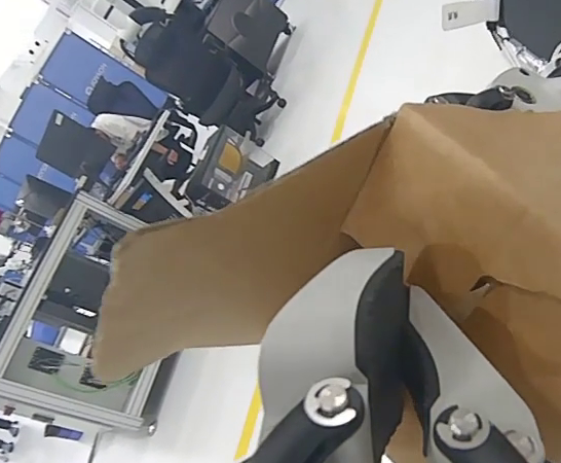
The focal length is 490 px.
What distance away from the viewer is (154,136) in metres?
3.303

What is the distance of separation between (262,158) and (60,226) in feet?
4.190

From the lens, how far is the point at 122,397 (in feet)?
10.010

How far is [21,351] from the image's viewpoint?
9.529ft

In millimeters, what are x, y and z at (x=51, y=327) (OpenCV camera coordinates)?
(-1463, 631, 3485)

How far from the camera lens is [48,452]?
480.6 cm

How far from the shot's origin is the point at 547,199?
0.118m

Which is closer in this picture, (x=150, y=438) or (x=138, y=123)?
(x=150, y=438)

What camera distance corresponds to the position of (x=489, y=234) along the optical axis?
0.409ft

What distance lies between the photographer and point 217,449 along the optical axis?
7.383 feet

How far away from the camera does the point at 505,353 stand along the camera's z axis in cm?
12.3

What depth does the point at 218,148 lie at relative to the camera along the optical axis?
3308mm

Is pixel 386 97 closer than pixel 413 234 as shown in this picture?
No

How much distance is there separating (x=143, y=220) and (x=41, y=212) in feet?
2.393

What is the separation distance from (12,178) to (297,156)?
4.075m

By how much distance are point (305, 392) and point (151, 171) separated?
3.556 m

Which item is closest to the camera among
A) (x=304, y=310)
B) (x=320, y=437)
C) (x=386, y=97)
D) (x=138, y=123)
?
(x=320, y=437)

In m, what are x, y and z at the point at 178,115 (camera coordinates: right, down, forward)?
(-0.795, -0.915, 4.350)

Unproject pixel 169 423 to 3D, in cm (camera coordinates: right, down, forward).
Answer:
(-63.7, 108.7, 287.1)

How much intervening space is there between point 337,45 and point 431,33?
1.196 meters

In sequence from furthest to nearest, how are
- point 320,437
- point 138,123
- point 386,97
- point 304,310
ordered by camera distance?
point 138,123 → point 386,97 → point 304,310 → point 320,437

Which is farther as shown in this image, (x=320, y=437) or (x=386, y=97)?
(x=386, y=97)

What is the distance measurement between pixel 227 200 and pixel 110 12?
2.152 metres
